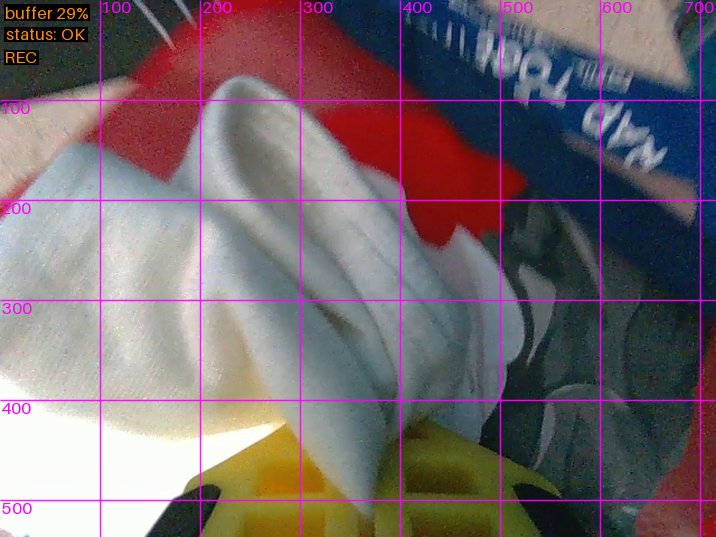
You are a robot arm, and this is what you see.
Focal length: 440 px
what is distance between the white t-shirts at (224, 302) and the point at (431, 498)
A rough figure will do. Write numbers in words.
Four centimetres
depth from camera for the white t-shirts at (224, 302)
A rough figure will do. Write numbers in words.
Seven centimetres
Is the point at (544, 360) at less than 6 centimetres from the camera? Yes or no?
No
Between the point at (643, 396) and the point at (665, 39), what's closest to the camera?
The point at (643, 396)
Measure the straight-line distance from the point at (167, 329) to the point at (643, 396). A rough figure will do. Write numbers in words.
Thirteen centimetres
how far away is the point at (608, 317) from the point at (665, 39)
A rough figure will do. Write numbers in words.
Eighteen centimetres
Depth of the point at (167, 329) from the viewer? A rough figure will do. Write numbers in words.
Seven centimetres
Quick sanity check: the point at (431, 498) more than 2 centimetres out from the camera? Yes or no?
Yes
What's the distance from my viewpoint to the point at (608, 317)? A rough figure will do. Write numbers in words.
Thirteen centimetres
